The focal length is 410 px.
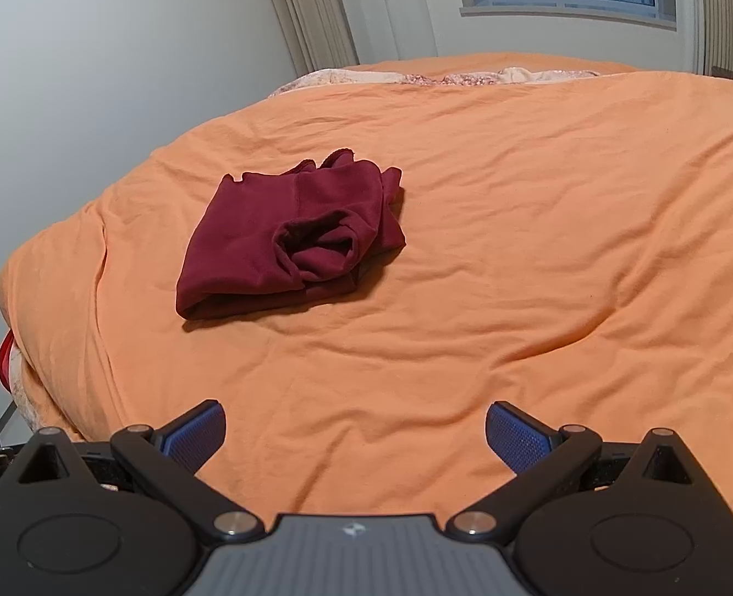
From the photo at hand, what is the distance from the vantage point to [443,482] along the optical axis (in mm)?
251

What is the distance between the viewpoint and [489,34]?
206.5cm

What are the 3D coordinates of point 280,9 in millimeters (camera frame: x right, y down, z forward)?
(-596, -2049, 2330)

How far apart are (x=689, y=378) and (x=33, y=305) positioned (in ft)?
3.047

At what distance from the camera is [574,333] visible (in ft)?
1.051

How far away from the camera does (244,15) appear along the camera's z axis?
6.914ft

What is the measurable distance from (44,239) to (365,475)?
87.4 centimetres

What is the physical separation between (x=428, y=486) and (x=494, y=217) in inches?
12.51

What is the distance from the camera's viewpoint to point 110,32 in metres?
1.391

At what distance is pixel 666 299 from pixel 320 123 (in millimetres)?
658

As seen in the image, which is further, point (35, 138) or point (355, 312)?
point (35, 138)

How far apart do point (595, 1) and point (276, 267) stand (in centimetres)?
312.2

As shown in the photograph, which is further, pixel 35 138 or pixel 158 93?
pixel 158 93

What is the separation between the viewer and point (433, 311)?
0.384m

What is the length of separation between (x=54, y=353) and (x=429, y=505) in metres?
0.565

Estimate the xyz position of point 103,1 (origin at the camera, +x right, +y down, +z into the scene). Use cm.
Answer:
(-126.5, -146.1, 128.6)

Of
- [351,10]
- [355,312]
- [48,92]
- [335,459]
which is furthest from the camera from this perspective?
[351,10]

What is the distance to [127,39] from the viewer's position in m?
1.490

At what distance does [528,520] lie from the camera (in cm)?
5.5

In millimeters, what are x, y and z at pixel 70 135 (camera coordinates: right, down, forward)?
(-1333, -748, 1390)

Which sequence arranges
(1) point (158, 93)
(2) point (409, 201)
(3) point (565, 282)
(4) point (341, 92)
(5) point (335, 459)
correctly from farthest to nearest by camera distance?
1. (1) point (158, 93)
2. (4) point (341, 92)
3. (2) point (409, 201)
4. (3) point (565, 282)
5. (5) point (335, 459)

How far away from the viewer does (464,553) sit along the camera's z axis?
0.164 feet

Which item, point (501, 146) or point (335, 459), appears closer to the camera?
point (335, 459)
